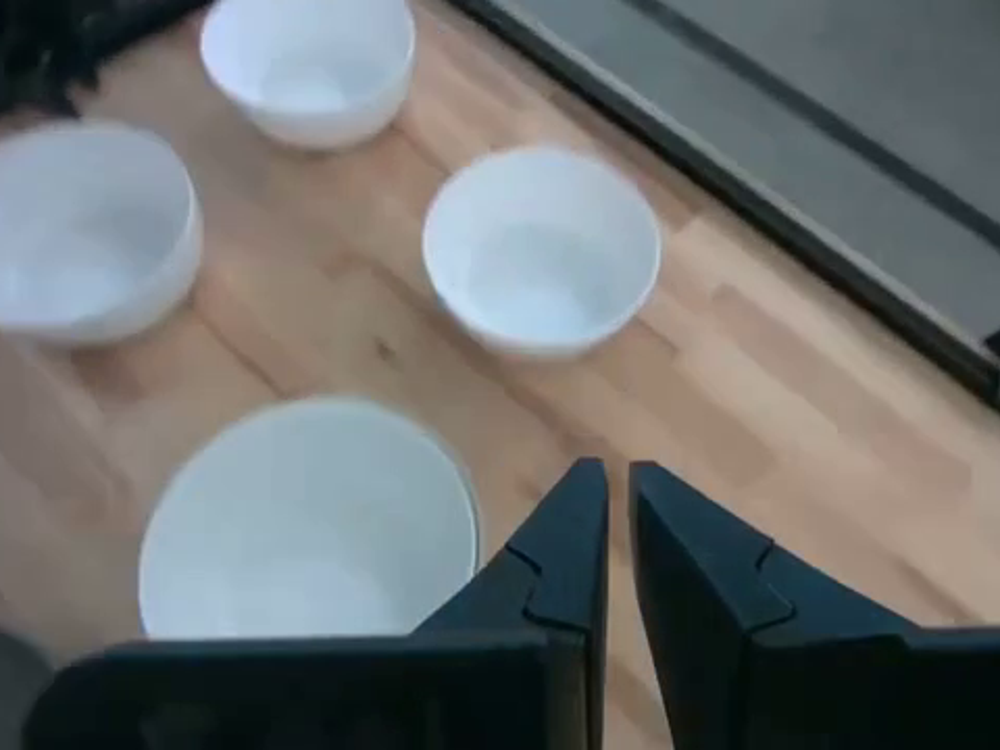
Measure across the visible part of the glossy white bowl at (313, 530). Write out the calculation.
True span ≈ 17.0 cm
Edges: (151, 520), (476, 514)
Span in the image = √((476 − 151)² + (520 − 514)²) = 325 px
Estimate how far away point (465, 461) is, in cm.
44.8
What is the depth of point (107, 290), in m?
0.473
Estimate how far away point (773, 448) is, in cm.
47.1
